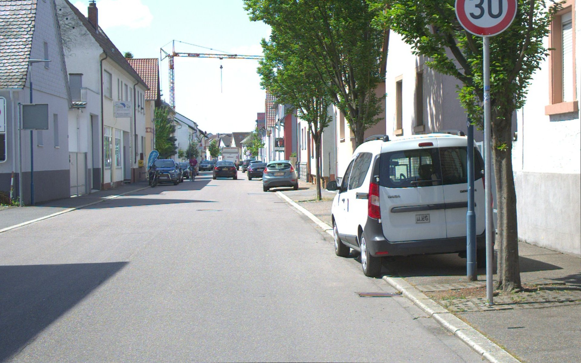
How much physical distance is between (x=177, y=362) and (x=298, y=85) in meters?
28.9

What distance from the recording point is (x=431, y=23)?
11423mm

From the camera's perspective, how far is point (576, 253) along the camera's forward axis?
14.6 metres

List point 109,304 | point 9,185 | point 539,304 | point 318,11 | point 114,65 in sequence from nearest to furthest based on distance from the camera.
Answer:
1. point 539,304
2. point 109,304
3. point 318,11
4. point 9,185
5. point 114,65

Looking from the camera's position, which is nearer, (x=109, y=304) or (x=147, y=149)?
(x=109, y=304)

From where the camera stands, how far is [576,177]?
14576 mm

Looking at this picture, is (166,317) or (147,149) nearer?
(166,317)

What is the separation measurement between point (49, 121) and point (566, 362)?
2783cm

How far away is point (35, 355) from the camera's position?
8.01m

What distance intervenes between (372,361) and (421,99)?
1898 centimetres

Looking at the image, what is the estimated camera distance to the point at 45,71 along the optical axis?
36585 mm

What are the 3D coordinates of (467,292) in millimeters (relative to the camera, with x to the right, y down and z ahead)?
(1964, 1251, 11419)

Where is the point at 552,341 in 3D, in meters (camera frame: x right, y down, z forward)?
(2.13, 1.32, 8.40)

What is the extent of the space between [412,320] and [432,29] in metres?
3.43

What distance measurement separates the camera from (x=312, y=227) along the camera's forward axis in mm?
22677

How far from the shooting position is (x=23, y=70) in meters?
34.6

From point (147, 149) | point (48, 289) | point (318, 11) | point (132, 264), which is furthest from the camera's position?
point (147, 149)

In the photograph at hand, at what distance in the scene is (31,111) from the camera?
3350 cm

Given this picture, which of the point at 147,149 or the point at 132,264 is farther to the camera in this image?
the point at 147,149

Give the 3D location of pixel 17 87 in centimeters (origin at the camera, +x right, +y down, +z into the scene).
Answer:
(-886, -293, 3392)

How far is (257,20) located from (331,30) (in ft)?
5.44

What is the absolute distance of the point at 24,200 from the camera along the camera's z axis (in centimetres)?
3373

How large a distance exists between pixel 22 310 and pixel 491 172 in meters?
6.00
